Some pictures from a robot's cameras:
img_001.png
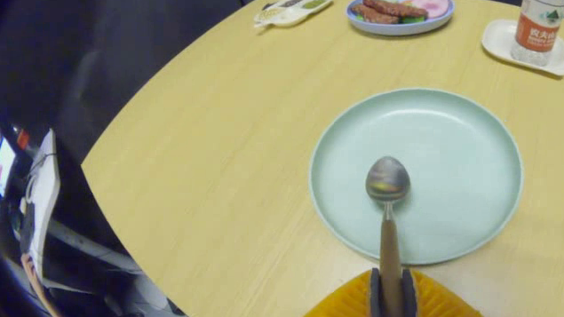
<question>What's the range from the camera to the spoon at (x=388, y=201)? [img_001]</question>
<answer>I'd estimate 22.5 centimeters.</answer>
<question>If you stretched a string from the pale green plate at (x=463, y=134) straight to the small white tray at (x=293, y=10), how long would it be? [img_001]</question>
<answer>Best guess: 52.4 centimeters.</answer>
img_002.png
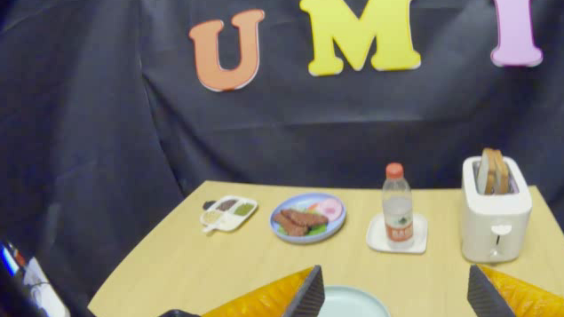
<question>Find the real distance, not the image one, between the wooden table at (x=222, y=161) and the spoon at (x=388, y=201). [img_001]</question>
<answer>Around 23.0 centimeters.</answer>
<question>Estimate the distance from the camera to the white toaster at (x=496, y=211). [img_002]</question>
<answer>It's roughly 37.0 centimeters from the lens.</answer>
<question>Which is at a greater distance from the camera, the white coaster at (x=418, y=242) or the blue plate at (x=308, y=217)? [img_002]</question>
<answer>Probably the blue plate.</answer>
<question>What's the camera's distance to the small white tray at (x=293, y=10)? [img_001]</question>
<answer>Its depth is about 58.6 centimeters.</answer>
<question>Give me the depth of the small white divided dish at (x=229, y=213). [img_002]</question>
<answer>It's roughly 86.7 centimeters from the lens.</answer>
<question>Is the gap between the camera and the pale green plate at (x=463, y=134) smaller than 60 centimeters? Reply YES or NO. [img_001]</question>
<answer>YES</answer>
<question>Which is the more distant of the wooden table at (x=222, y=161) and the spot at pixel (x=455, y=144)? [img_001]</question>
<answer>The wooden table at (x=222, y=161) is further.</answer>
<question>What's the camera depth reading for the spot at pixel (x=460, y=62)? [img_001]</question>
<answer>That's 33.3 centimeters.</answer>
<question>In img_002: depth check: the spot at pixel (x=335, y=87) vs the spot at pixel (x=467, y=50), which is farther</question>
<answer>The spot at pixel (x=335, y=87) lies farther out.</answer>
